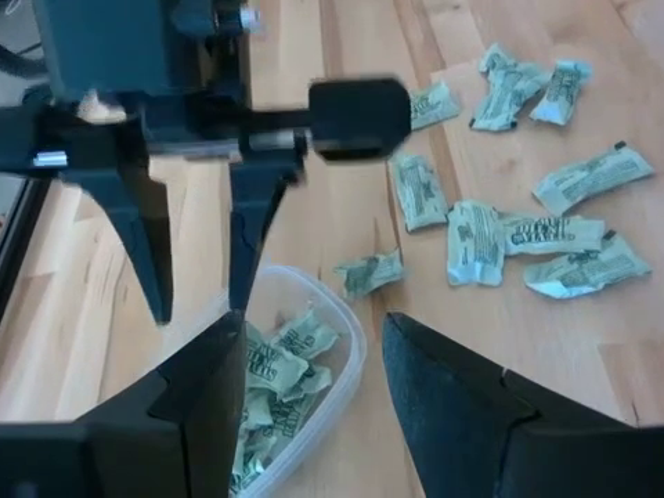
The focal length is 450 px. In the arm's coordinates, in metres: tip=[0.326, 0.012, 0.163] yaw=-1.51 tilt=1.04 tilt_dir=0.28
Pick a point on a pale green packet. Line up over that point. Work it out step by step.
Pale green packet: at (417, 181)
Going straight down, the gripper lands at: (406, 467)
Offset right in the image ≈ 0.039 m
Offset up in the image ≈ 0.170 m
Image right, in the arm's axes = (cos(yaw), sin(yaw)) = (cos(-1.51), sin(-1.51)) = (0.061, -0.998)
Image up, in the arm's axes = (-sin(yaw), cos(yaw)) = (0.998, 0.061)
Move = offset right × image right + offset up × image up = 0.039 × (0.061, -0.998) + 0.170 × (0.998, 0.061) = (0.172, -0.029) m
Goal = tip + move = (0.326, 0.012) + (0.172, -0.029) = (0.498, -0.017) m
Distance to move = √(0.172² + (-0.029)²) = 0.174 m
Lined up before the move (within 0.02 m)? 0.174 ≥ 0.02, so no
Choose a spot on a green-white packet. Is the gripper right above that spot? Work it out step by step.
Green-white packet: at (589, 177)
Going straight down, the gripper lands at: (406, 467)
Offset right in the image ≈ 0.133 m
Offset up in the image ≈ 0.141 m
Image right, in the arm's axes = (cos(yaw), sin(yaw)) = (cos(-1.51), sin(-1.51)) = (0.061, -0.998)
Image up, in the arm's axes = (-sin(yaw), cos(yaw)) = (0.998, 0.061)
Move = offset right × image right + offset up × image up = 0.133 × (0.061, -0.998) + 0.141 × (0.998, 0.061) = (0.149, -0.124) m
Goal = tip + move = (0.326, 0.012) + (0.149, -0.124) = (0.475, -0.112) m
Distance to move = √(0.149² + (-0.124)²) = 0.194 m
Lined up (within 0.02 m)? 0.194 ≥ 0.02, so no
